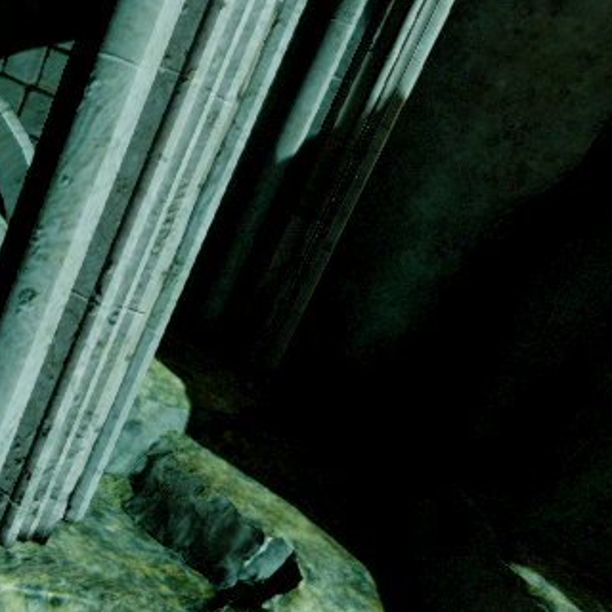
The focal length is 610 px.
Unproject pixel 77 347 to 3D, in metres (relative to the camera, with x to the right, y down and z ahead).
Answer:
(-0.91, 0.16, 2.29)

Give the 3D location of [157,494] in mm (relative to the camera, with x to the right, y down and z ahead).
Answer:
(-932, 1167, 3610)

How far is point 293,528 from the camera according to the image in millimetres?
3503

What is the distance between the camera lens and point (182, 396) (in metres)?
4.17

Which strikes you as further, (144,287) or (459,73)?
(459,73)

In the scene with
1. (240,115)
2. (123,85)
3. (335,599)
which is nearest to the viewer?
(123,85)

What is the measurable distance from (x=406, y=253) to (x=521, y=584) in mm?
3085

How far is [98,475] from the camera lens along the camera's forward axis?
9.49 feet

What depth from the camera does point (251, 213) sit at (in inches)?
198

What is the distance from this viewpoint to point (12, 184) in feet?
17.8

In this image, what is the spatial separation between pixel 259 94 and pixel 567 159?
3496 millimetres

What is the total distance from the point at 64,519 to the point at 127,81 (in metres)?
2.11

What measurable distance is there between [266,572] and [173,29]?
8.46 ft

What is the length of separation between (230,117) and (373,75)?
2.63 m

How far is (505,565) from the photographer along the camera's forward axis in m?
3.37

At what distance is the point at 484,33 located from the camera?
229 inches

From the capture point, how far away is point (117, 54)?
213cm

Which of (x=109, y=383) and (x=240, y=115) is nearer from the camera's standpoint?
(x=109, y=383)

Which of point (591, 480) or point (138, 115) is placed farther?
point (591, 480)

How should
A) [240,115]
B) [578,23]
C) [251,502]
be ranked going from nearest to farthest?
[240,115]
[251,502]
[578,23]

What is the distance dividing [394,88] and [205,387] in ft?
9.04

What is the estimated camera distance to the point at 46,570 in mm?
2371

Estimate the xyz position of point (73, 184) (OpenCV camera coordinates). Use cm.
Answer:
(-87, -45, 216)
